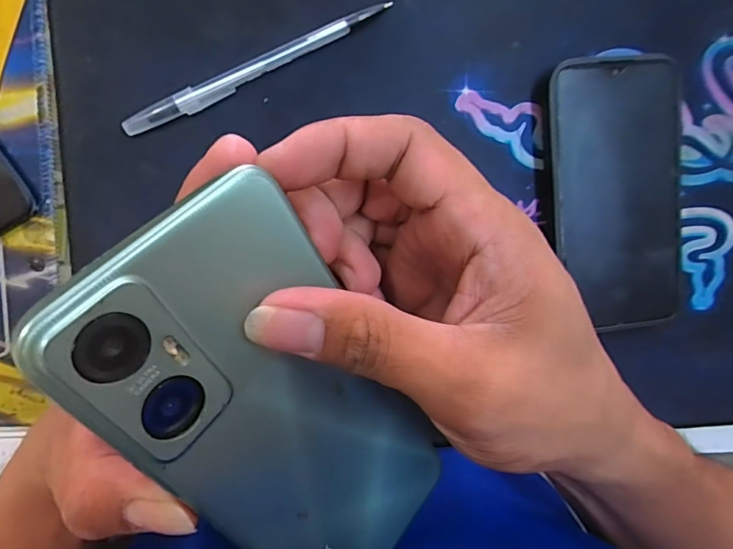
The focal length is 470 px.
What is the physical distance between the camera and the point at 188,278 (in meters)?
0.120

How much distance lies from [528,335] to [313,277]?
0.218ft

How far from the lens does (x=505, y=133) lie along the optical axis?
0.899ft

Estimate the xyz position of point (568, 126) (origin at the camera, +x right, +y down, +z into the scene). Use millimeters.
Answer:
(117, -85, 270)

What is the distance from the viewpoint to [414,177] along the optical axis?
0.142 metres

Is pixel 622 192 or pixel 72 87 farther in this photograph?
pixel 622 192

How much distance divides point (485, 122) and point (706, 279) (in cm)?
17.5

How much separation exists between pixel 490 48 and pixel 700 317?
0.707 ft

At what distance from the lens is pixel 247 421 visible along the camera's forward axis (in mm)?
142

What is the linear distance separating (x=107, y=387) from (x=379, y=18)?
0.232m

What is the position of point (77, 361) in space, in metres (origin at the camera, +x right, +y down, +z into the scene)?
(-0.064, 0.019, 0.103)

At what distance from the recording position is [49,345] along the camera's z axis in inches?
3.89

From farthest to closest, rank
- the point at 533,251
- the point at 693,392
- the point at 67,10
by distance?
the point at 693,392 → the point at 67,10 → the point at 533,251

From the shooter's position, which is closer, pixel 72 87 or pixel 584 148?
pixel 72 87

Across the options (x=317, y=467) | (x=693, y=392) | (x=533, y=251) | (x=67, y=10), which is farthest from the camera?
(x=693, y=392)

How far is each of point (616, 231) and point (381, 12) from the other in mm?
186

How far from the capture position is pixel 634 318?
283 mm

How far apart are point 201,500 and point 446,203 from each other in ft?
0.367

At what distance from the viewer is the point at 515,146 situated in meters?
0.275

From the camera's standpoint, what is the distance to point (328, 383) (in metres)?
0.160

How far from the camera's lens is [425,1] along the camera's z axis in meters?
0.258

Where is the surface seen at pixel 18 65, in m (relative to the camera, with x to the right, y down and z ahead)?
(-0.176, -0.106, 0.240)

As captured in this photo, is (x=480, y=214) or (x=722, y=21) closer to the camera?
(x=480, y=214)
